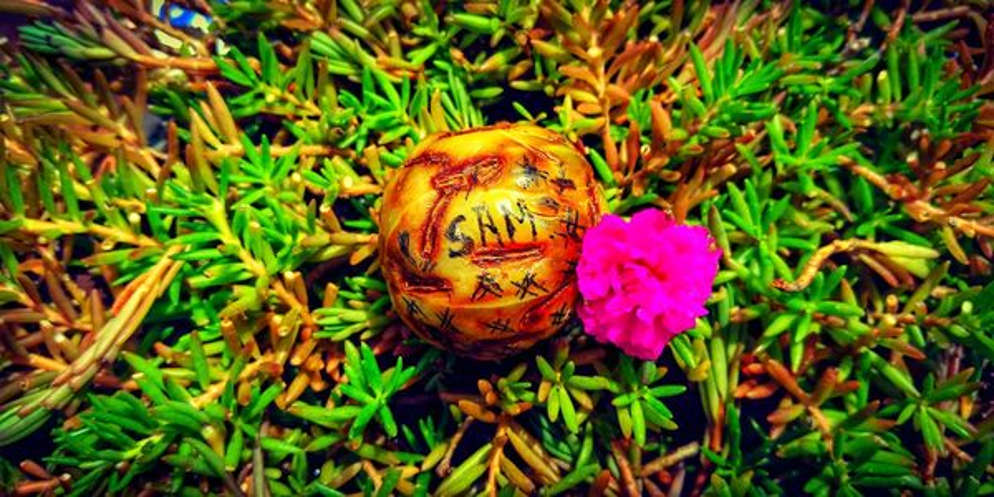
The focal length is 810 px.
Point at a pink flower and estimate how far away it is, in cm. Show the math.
Pixel: (645, 280)
Edge pixels: (598, 340), (686, 226)
Size in the image = sqrt((686 - 598)^2 + (340 - 226)^2) = 144 px
Real size: about 3.4 cm
Distance from the camera = focal length * real size / size in the image = 810 * 3.4 / 144 = 19.1 cm
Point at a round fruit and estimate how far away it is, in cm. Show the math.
Pixel: (487, 237)
Edge pixels: (441, 347), (534, 126)
Size in the image = sqrt((534 - 441)^2 + (347 - 126)^2) = 240 px
Real size: about 5.7 cm
Distance from the camera = focal length * real size / size in the image = 810 * 5.7 / 240 = 19.2 cm
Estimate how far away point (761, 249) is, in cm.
23.3
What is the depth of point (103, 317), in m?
0.237
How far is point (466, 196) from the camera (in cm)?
19.0
